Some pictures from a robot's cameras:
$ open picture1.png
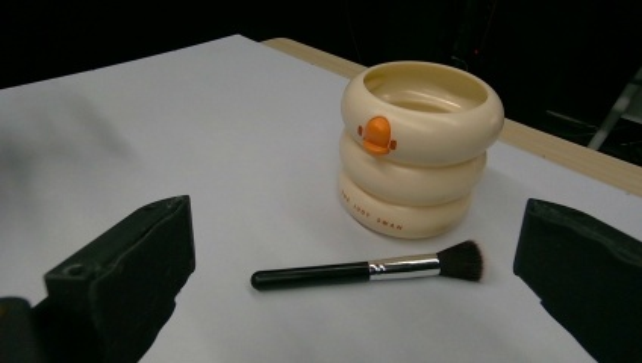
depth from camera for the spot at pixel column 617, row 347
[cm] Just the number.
6.6
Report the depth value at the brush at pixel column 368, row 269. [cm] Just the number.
20.8
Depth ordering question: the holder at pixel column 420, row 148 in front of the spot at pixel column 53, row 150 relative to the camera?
Yep
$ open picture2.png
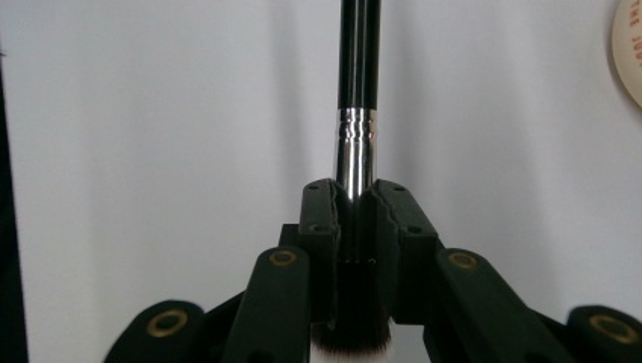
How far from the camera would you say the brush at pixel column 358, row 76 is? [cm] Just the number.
9.5
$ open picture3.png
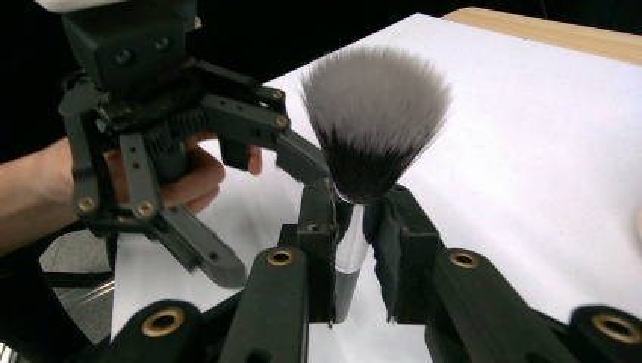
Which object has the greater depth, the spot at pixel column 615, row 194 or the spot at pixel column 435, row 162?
spot at pixel column 435, row 162
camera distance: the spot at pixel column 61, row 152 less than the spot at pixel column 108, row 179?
Nope
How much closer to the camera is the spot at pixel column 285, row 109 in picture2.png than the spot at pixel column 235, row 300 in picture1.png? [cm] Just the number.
3.7
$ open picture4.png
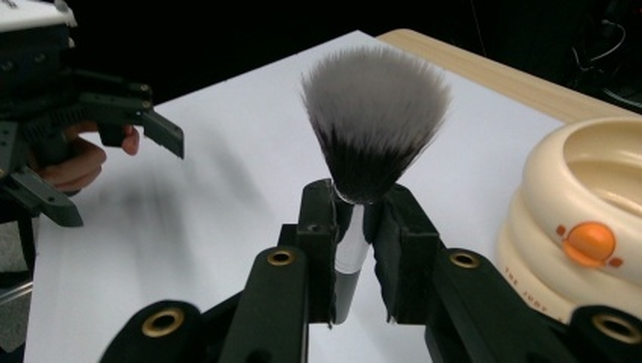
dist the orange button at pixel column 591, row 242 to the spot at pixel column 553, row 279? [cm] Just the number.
4.0
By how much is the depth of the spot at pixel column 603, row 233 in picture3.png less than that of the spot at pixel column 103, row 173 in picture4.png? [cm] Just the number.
18.6
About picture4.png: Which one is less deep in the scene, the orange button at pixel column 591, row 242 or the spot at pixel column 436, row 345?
spot at pixel column 436, row 345
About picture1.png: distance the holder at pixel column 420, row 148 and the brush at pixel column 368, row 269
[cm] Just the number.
8.2
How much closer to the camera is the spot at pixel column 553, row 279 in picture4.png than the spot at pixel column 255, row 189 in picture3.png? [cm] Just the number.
14.7
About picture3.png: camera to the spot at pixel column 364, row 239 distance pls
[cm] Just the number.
8.9
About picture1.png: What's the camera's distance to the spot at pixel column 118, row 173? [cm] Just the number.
30.1
